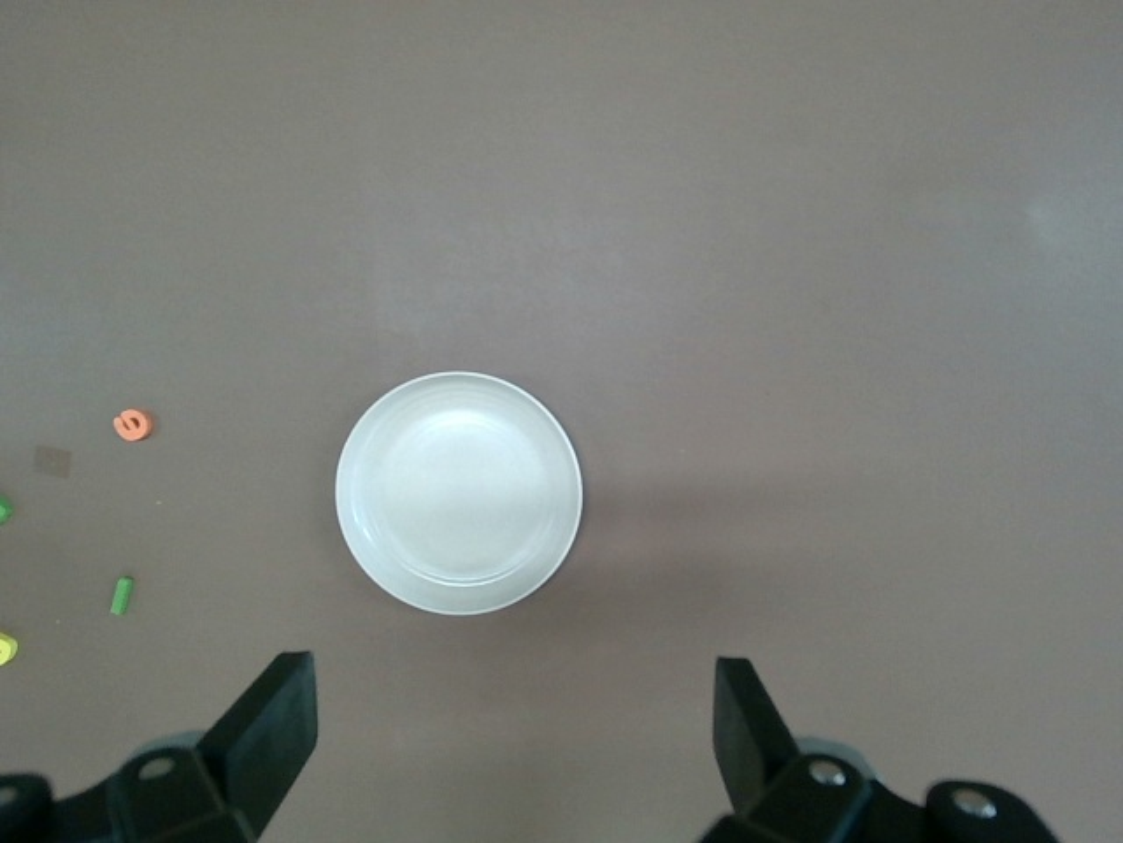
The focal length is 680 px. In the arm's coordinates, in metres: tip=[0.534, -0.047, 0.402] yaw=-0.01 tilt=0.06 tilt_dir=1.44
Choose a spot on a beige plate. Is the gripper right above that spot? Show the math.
Beige plate: pixel (457, 492)
Spot straight below the gripper: (545, 468)
Error right in the image ≈ -0.074 m
Error up in the image ≈ -0.020 m
Image right, in the arm's axes = (cos(yaw), sin(yaw)) = (cos(-0.01), sin(-0.01)) = (1.000, -0.010)
Image up, in the arm's axes = (-sin(yaw), cos(yaw)) = (0.010, 1.000)
Move = error right · image right + error up · image up = -0.074 · (1.000, -0.010) + (-0.020) · (0.010, 1.000) = (-0.074, -0.019) m
Target = tip + move = (0.534, -0.047) + (-0.074, -0.019) = (0.460, -0.066) m
Distance to move = √((-0.074)² + (-0.019)²) = 0.076 m
Lined up (within 0.02 m)? 0.076 ≥ 0.02, so no
